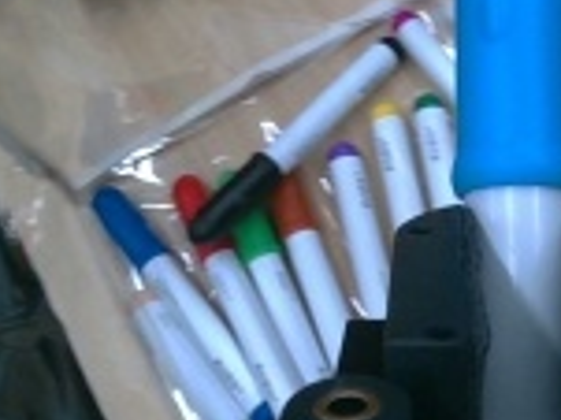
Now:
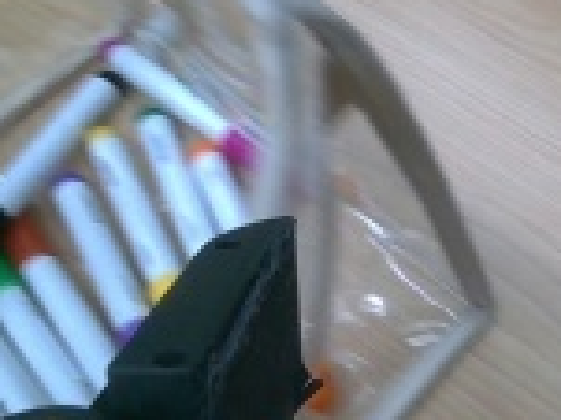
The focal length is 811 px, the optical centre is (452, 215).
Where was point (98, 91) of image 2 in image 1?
[381, 58]
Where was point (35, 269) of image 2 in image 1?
[299, 242]
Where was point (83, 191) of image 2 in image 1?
[357, 168]
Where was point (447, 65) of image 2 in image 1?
out of view
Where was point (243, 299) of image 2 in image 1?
on the gripper
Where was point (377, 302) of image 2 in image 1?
out of view
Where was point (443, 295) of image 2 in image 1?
out of view
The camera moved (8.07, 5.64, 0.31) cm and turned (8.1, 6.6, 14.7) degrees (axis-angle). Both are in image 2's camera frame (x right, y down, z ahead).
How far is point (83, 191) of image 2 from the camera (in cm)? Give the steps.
Same point in image 1: (357, 168)
Lens distortion: small
With the camera's turn undone = (357, 168) rotated by (-8.1, -6.6, -14.7) degrees = (267, 320)
Shift in x = 267 - 83 = 184 px
Pixels from centre = 267 - 452 = -185 px
Depth = (focal length · move right - pixels from centre · move ahead) / shift = (811 · 8.07 - (-185) · 0.31) / 184 = (6544.77 - (-57.35)) / 184 = 6602.12 / 184 = 35.9 cm
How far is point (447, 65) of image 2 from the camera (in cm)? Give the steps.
Same point in image 1: out of view, so can't triangulate
Depth by eye ≈ 38.9 cm
